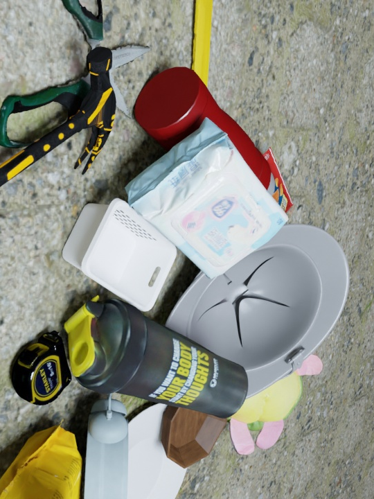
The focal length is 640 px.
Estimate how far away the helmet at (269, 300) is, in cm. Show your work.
Opposite edges: (324, 231), (217, 354)
Real size parallel to the image plane ≈ 21.1 cm
Size in the image = √((324 − 217)² + (354 − 231)²) = 163 px
Depth = focal length × real size / size in the image = 640 × 21.1 / 163 = 82.8 cm
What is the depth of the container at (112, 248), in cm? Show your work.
Opposite edges: (76, 220), (166, 279)
Real size parallel to the image plane ≈ 11.2 cm
Size in the image = √((166 − 76)² + (279 − 220)²) = 108 px
Depth = focal length × real size / size in the image = 640 × 11.2 / 108 = 66.4 cm
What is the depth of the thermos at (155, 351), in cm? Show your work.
Opposite edges: (65, 321), (233, 414)
Real size parallel to the image plane ≈ 20.5 cm
Size in the image = √((233 − 65)² + (414 − 321)²) = 192 px
Depth = focal length × real size / size in the image = 640 × 20.5 / 192 = 68.3 cm
